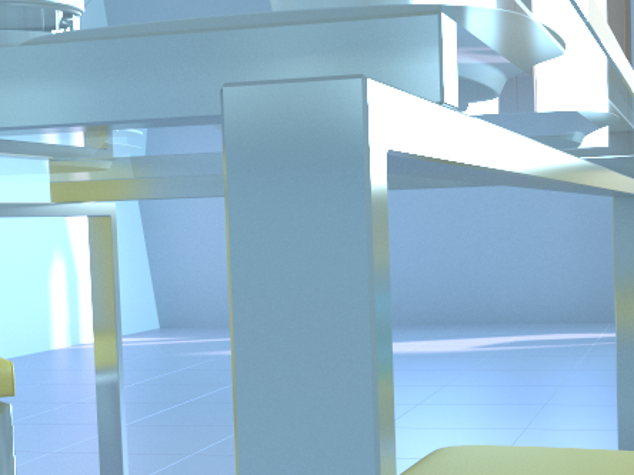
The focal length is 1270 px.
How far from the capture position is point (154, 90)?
0.36 meters

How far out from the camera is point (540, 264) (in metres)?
5.90

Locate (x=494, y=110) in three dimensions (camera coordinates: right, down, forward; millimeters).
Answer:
(93, -66, 663)

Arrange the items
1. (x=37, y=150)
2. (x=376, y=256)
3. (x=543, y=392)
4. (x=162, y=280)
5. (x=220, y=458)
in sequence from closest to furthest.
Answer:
(x=376, y=256) < (x=37, y=150) < (x=220, y=458) < (x=543, y=392) < (x=162, y=280)

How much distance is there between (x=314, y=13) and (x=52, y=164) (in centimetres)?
78

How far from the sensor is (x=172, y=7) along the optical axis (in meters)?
0.32

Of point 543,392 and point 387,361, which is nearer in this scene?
point 387,361

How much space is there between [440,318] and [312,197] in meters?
5.83

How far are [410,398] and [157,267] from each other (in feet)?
10.1

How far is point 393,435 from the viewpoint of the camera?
27 centimetres

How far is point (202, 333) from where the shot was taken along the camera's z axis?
20.0 ft

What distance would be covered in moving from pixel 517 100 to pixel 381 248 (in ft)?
1.18

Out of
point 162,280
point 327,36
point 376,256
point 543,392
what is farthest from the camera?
point 162,280

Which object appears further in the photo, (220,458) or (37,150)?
(220,458)

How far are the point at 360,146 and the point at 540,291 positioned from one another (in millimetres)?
5748

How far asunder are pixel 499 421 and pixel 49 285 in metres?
2.89

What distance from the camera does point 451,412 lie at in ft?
10.9

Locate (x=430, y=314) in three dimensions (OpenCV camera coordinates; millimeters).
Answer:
(547, 371, 6066)

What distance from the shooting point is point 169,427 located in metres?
3.29

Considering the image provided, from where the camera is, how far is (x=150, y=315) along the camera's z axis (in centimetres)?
641

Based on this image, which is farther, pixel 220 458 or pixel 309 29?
pixel 220 458

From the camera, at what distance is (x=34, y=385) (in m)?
4.27

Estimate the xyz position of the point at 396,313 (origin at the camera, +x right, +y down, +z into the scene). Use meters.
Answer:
(0.38, 0.37, 6.11)
